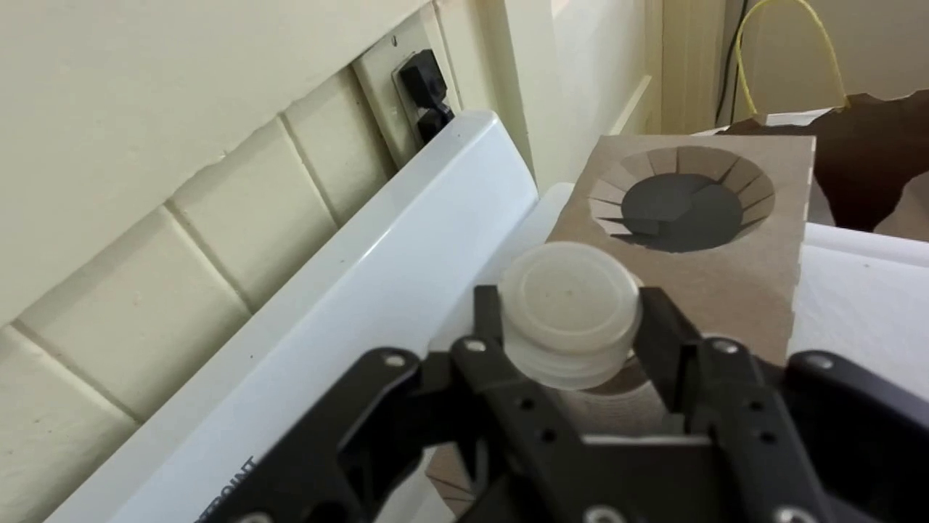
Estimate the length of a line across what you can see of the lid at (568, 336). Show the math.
Real size: about 4.8 cm
Edge pixels: (568, 241), (568, 390)
Size in the image = 390 - 241 = 149 px
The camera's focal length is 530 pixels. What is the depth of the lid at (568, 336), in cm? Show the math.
Depth = focal length * real size / size in the image = 530 * 4.8 / 149 = 17.1 cm
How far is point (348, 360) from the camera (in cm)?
30.7
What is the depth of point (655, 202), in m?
0.28
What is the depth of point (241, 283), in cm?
31.7
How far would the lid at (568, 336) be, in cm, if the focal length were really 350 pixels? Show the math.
Depth = focal length * real size / size in the image = 350 * 4.8 / 149 = 11.3 cm
